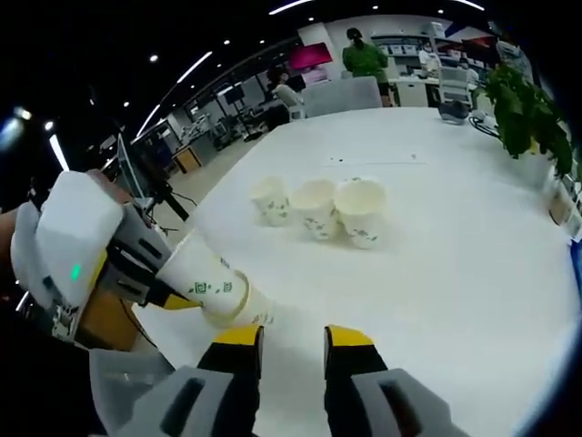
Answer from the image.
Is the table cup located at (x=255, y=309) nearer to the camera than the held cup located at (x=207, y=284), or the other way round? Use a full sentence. From the camera's viewpoint, the closer of the held cup located at (x=207, y=284) and the table cup located at (x=255, y=309) is the held cup.
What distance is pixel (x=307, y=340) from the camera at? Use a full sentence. The z-distance from the camera to pixel (x=307, y=340) is 217 mm.
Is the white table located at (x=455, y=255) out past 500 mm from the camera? no
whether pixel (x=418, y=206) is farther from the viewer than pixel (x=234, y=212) no
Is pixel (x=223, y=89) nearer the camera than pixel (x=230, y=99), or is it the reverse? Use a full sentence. Of the two, pixel (x=223, y=89) and pixel (x=230, y=99), the one nearest the camera is pixel (x=230, y=99).
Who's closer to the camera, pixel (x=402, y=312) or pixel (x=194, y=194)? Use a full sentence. Between pixel (x=402, y=312) and pixel (x=194, y=194), the one closer to the camera is pixel (x=402, y=312).
